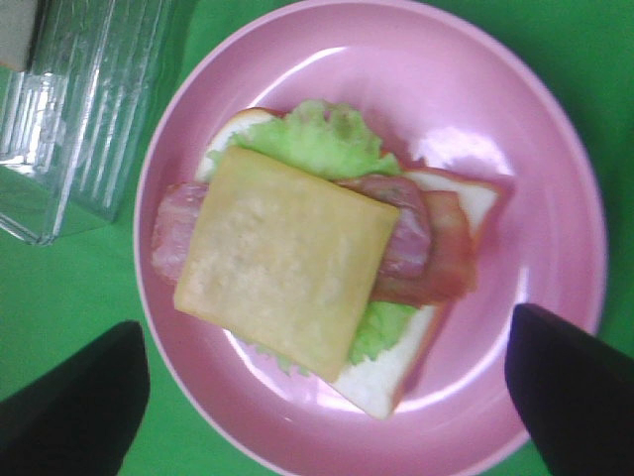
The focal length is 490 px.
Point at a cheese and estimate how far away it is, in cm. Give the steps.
Pixel: (287, 248)
Endpoints: (251, 340), (315, 177)
Apparent size = √((315 − 251)² + (340 − 177)²) = 175 px
Real size ≈ 8.3 cm
Distance from the camera = focal length × real size / apparent size = 490 × 8.3 / 175 = 23.2 cm
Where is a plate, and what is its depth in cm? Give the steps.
Pixel: (450, 99)
Endpoints: (135, 237), (604, 237)
Apparent size = 604 − 135 = 469 px
Real size ≈ 20.5 cm
Distance from the camera = focal length × real size / apparent size = 490 × 20.5 / 469 = 21.4 cm
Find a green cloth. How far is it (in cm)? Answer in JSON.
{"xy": [69, 290], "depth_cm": 32.1}
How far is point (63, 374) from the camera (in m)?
0.092
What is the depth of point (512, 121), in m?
0.188
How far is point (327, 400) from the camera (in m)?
0.239
